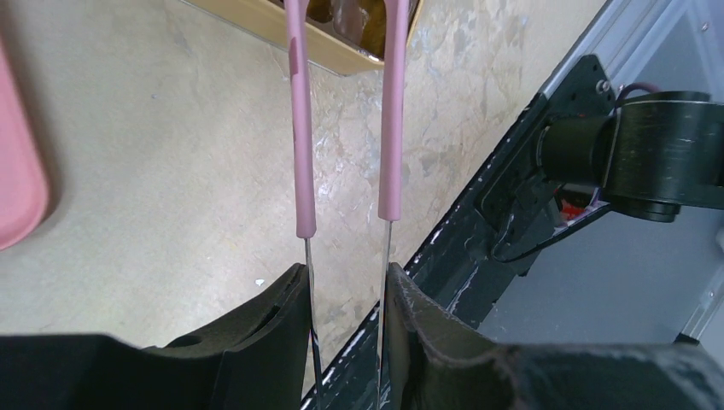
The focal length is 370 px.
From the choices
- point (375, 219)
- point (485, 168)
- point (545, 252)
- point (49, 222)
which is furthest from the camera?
point (545, 252)

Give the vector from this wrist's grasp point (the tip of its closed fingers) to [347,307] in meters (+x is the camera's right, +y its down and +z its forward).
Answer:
(-0.009, 0.058, 0.158)

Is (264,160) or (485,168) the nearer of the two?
(264,160)

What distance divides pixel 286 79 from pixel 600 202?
27.0 cm

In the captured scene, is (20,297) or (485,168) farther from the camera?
(485,168)

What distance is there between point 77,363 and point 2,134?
233mm

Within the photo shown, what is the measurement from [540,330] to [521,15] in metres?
0.335

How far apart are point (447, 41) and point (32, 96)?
0.901ft

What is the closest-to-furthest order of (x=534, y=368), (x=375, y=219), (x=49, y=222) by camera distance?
(x=534, y=368) → (x=49, y=222) → (x=375, y=219)

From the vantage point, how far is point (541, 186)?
36.1 centimetres

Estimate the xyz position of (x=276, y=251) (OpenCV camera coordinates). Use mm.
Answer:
(-67, 31, 269)

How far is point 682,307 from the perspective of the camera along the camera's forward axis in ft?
1.897

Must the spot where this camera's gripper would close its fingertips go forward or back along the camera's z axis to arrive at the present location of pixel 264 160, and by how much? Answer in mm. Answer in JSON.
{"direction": "forward", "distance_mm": 103}

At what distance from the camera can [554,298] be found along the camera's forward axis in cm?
42.4

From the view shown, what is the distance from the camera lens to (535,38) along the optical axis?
340mm

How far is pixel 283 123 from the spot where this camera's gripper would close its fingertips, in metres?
0.142

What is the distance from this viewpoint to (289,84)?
24.8 centimetres

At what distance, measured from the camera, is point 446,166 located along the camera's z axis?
0.322 m

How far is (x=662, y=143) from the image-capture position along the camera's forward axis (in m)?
0.240

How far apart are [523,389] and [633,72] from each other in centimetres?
49.8

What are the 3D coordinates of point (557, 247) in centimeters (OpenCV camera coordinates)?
(21.2, 4.3, 40.7)

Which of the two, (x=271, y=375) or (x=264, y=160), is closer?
(x=271, y=375)

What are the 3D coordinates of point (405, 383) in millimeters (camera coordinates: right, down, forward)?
(8, 35, 73)

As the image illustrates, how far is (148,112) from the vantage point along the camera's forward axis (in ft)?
0.707

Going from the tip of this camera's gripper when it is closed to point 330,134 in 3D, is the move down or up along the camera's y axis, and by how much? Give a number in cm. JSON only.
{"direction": "up", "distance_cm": 7.9}

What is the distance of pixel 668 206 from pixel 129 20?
360mm

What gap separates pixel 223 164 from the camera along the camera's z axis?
24.0 cm
